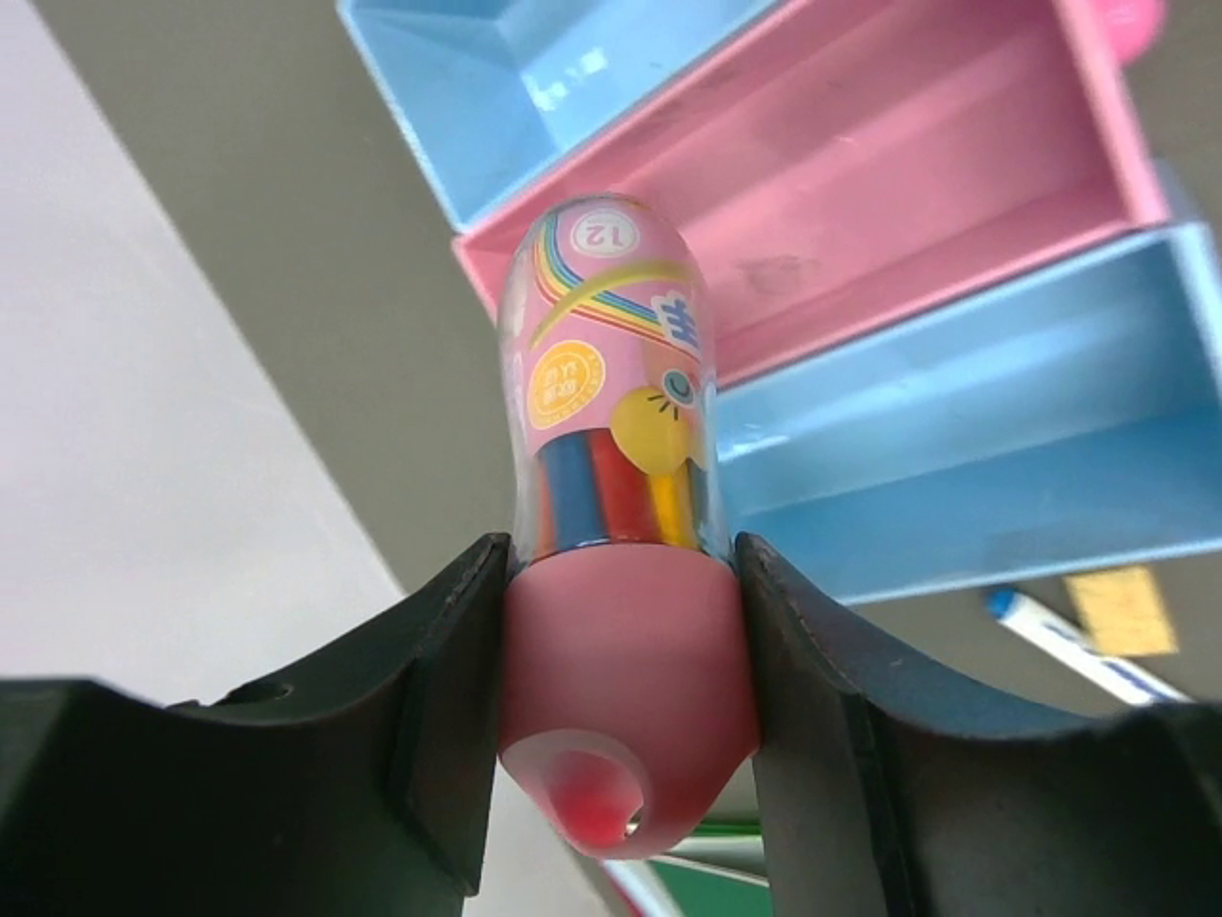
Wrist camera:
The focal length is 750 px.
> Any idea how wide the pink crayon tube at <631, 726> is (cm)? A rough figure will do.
Probably around 4 centimetres.
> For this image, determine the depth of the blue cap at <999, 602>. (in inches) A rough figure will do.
Depth: 10 inches.
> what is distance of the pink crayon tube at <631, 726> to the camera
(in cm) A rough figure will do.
10 centimetres from the camera.
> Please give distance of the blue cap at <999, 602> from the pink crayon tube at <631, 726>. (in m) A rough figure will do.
Best guess: 0.21 metres.
